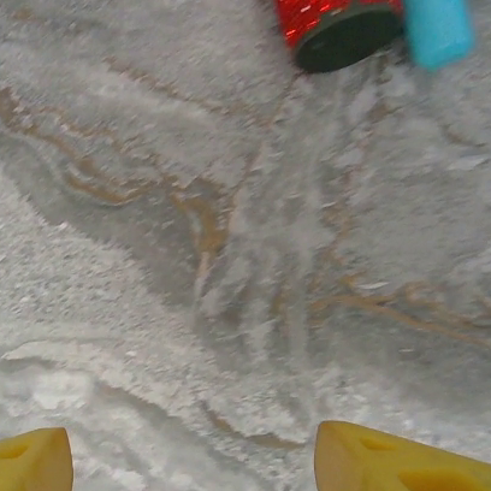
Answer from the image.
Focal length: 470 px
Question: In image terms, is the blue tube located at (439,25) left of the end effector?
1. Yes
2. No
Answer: 2. No

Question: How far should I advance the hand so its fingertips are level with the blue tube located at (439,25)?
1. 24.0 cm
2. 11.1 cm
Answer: 2. 11.1 cm

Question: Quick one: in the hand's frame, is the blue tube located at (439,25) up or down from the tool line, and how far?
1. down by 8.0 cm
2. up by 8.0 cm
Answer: 2. up by 8.0 cm

